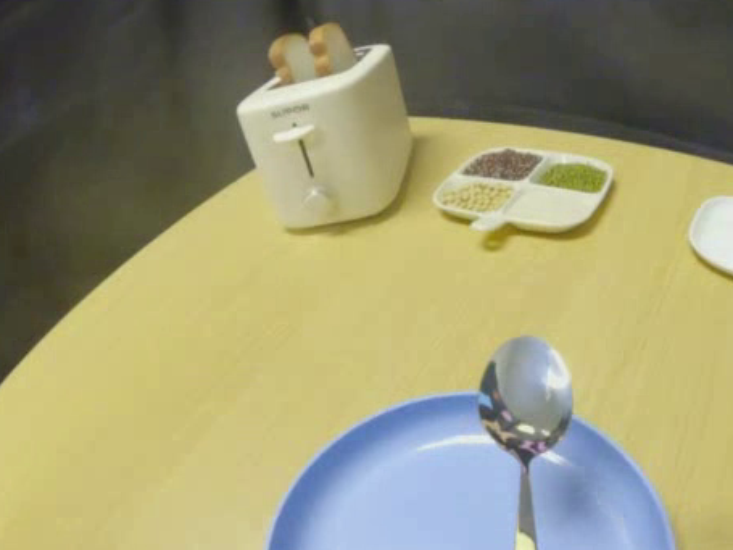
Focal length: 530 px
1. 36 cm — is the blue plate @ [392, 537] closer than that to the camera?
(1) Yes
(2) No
(1) Yes
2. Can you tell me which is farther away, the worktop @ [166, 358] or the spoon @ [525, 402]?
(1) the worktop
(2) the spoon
(1) the worktop
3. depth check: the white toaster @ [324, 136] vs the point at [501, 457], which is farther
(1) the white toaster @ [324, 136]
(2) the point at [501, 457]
(1) the white toaster @ [324, 136]
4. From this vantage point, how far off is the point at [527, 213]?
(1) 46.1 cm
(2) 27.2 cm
(1) 46.1 cm
